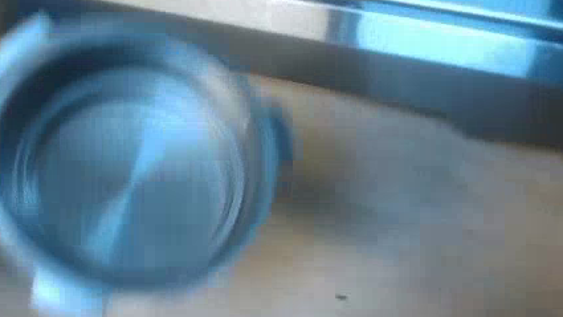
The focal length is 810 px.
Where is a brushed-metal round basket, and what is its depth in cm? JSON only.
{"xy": [122, 166], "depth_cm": 18.0}
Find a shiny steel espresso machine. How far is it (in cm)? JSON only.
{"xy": [341, 27], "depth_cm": 24.9}
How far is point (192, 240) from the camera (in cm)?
17.5
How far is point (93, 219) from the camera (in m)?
0.179
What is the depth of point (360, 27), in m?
0.247
